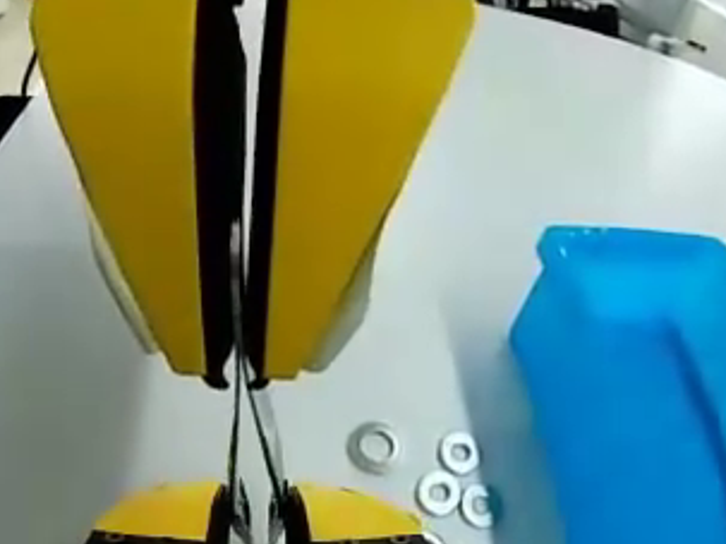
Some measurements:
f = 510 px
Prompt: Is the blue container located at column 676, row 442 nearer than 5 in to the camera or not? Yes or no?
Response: no

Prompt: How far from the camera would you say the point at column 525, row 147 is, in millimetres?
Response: 330 mm

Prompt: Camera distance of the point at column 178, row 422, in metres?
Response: 0.157 m

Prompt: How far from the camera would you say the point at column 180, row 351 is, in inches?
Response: 2.0 in

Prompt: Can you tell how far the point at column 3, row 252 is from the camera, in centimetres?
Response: 18.9 cm

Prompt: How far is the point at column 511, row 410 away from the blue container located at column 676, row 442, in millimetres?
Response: 84 mm

